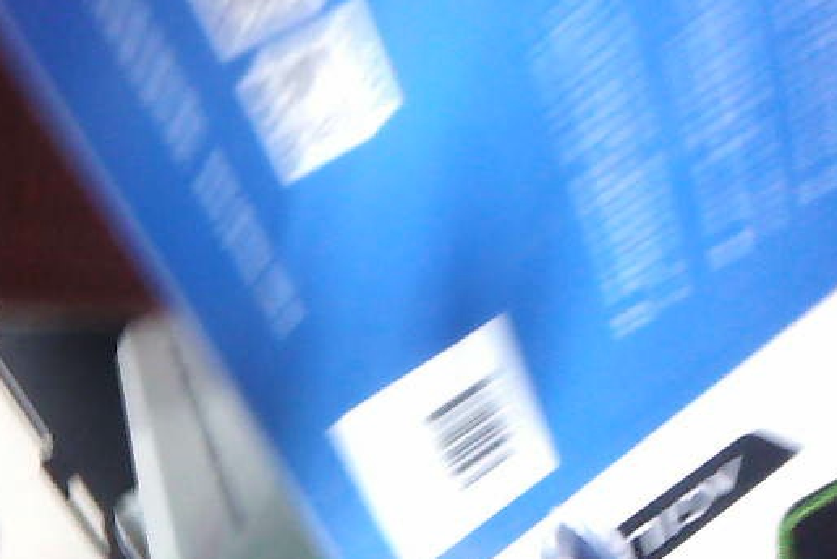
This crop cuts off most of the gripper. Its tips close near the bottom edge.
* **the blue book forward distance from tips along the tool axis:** 3 inches
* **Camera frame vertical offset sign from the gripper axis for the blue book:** up
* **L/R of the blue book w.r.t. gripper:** right
